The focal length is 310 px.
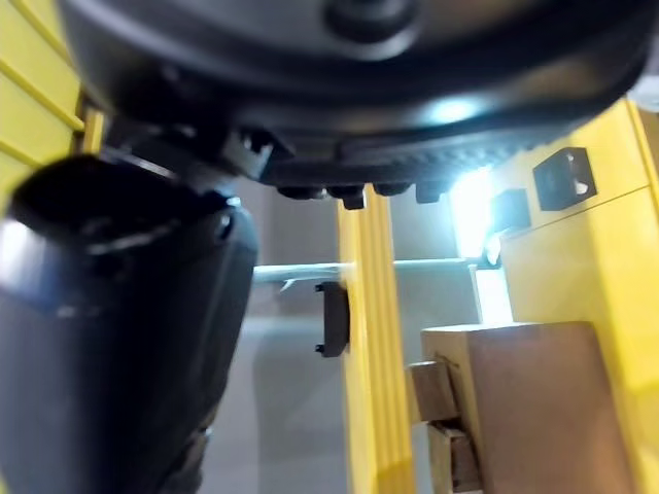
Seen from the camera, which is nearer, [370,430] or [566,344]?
[370,430]

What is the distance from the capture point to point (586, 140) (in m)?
0.62

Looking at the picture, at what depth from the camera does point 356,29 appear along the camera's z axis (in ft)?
0.14

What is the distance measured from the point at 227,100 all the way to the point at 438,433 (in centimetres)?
64.8

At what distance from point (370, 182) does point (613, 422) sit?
2.431ft

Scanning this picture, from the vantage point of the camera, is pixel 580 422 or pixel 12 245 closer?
pixel 12 245

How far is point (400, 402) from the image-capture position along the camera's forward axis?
351mm

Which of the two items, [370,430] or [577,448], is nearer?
[370,430]

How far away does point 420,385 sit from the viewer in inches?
23.21

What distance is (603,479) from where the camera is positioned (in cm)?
52.1

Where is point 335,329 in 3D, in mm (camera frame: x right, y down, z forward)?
(0, 115, 468)

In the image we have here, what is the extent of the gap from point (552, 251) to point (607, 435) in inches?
15.15

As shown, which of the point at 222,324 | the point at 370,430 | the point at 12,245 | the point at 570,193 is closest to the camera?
the point at 12,245

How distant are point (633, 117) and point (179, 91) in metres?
0.77

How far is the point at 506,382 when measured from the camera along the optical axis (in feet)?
1.79

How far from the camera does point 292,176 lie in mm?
77

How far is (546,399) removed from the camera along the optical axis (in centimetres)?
54.3

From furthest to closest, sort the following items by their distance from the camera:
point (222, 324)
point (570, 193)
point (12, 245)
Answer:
point (570, 193)
point (222, 324)
point (12, 245)

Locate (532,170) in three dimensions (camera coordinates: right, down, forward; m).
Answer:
(0.499, -0.210, 0.778)

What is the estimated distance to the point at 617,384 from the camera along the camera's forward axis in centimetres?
55.4

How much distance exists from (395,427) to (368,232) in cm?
22.5

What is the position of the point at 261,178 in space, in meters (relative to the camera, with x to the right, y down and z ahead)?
(-0.018, -0.018, 0.076)

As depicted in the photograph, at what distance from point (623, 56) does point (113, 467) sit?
0.322 feet
